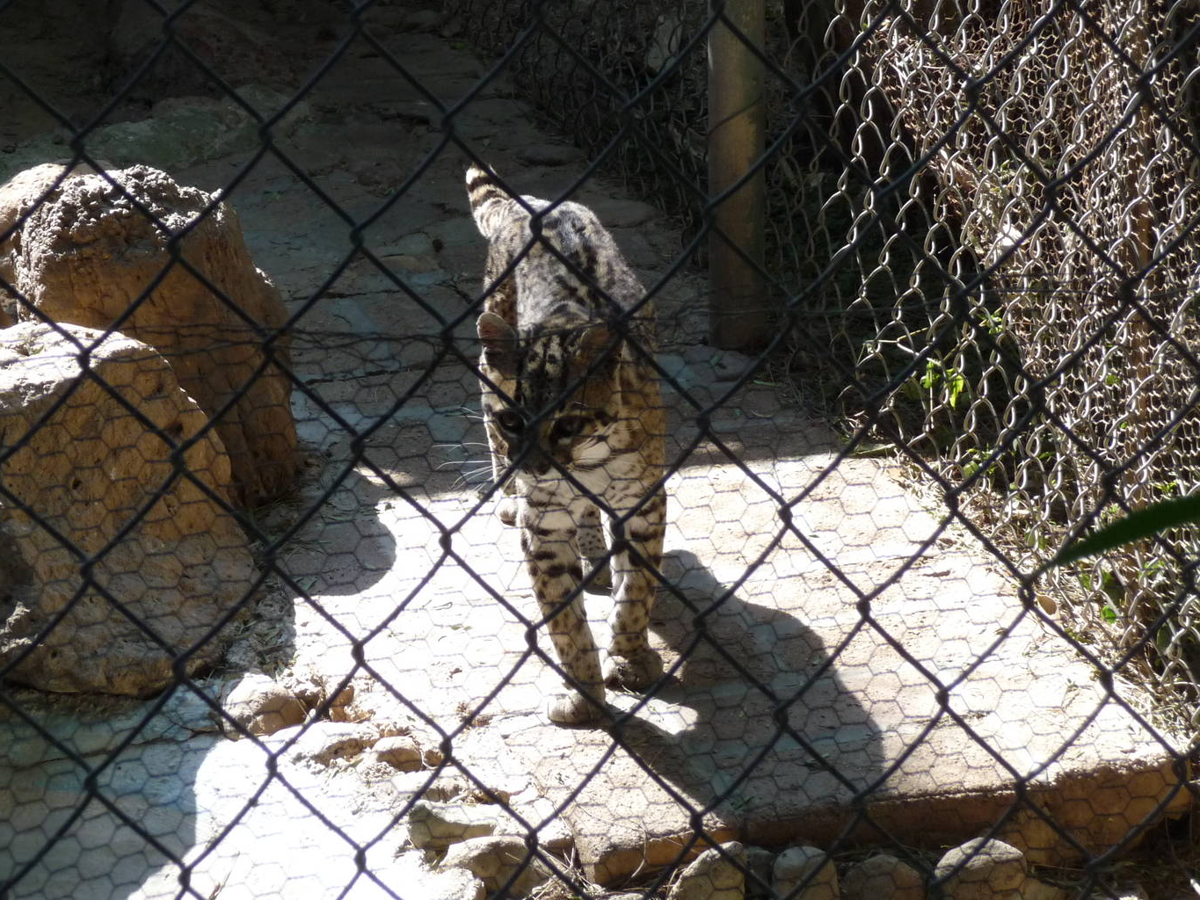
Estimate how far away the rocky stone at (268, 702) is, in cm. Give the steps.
Edges: (222, 706), (303, 706)
Real size ≈ 6.5 cm
Size in the image = 303 - 222 = 81 px
Focal length ≈ 3900 px
Depth = focal length * real size / size in the image = 3900 * 6.5 / 81 = 313.0 cm
